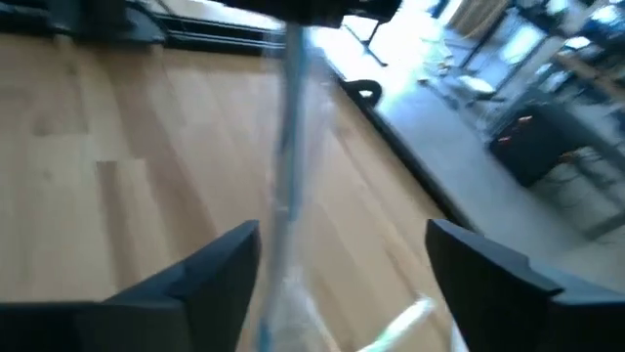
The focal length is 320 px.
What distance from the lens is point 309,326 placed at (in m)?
0.283

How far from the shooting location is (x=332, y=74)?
635 millimetres

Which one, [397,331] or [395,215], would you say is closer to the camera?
[397,331]

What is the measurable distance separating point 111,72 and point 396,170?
0.420m

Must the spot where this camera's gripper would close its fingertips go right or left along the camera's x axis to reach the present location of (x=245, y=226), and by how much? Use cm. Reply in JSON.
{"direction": "left", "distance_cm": 3.3}

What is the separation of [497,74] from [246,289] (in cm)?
410.8

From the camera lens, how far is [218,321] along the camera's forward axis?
2.81 inches

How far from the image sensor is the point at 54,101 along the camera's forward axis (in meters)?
0.339

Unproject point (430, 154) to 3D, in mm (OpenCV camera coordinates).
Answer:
(816, -154, 2307)

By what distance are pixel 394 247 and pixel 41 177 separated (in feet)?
1.206

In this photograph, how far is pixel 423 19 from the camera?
4.219m

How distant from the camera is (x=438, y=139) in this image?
252.5 cm

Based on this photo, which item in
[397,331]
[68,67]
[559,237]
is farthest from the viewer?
[559,237]

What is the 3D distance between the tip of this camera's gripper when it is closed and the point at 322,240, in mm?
250

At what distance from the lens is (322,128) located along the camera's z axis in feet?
1.643

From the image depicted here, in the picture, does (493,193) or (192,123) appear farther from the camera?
(493,193)

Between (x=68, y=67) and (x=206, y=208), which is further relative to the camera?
(x=68, y=67)

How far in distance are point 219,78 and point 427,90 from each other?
299.1cm

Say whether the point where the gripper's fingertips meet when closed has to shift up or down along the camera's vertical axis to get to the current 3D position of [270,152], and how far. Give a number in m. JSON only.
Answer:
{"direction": "up", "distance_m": 0.050}

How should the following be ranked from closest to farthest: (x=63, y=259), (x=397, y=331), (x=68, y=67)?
(x=63, y=259) → (x=397, y=331) → (x=68, y=67)

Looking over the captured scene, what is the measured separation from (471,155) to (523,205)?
52.9 centimetres

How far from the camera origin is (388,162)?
0.504 metres

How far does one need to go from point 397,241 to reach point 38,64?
47.7 centimetres

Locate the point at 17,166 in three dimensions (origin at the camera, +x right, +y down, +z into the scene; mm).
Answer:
(-268, -8, 278)

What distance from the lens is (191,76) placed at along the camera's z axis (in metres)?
0.460

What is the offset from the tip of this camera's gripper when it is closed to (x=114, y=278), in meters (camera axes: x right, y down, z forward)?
(-0.173, 0.063, 0.140)

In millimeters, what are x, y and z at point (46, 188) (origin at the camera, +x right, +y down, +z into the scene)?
(-240, 11, 275)
